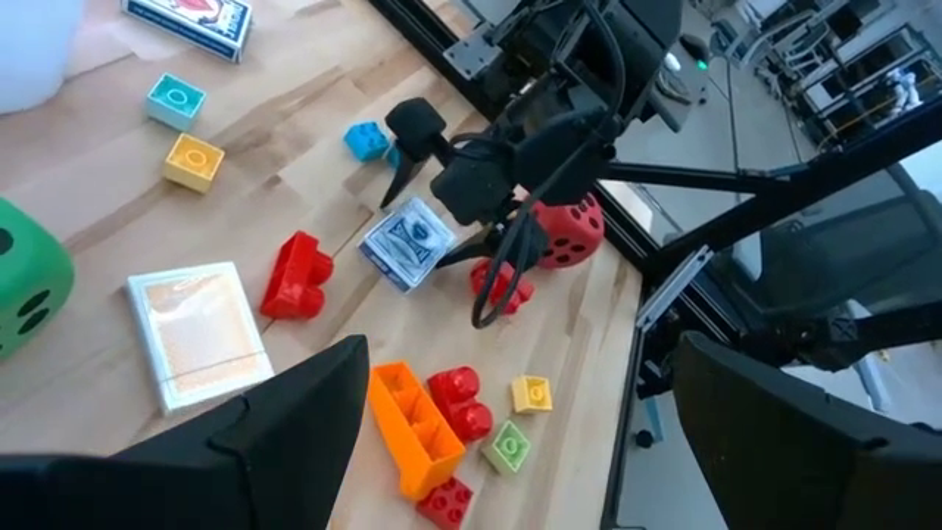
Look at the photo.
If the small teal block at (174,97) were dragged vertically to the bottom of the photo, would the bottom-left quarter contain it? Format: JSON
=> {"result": "yes"}
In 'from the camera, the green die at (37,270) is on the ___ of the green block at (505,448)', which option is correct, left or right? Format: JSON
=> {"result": "left"}
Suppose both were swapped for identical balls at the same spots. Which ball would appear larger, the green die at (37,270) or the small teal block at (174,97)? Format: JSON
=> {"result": "the green die"}
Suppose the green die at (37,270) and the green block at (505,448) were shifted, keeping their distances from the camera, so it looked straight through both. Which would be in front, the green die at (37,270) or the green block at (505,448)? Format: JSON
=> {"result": "the green die"}
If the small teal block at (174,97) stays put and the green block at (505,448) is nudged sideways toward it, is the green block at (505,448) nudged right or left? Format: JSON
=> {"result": "left"}
